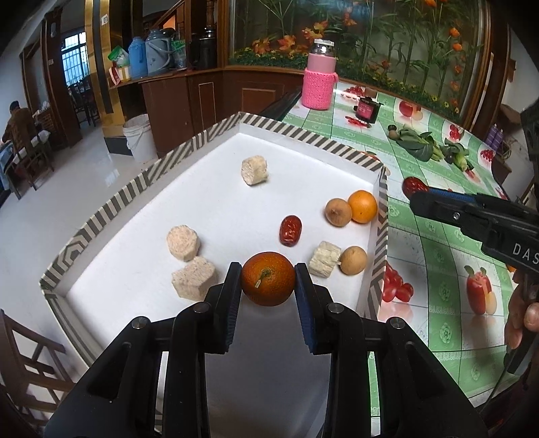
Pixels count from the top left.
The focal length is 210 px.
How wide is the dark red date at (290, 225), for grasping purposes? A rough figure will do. 2 centimeters
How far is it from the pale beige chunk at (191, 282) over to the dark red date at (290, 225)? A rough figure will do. 9 centimeters
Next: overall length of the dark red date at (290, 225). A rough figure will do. 3 centimeters
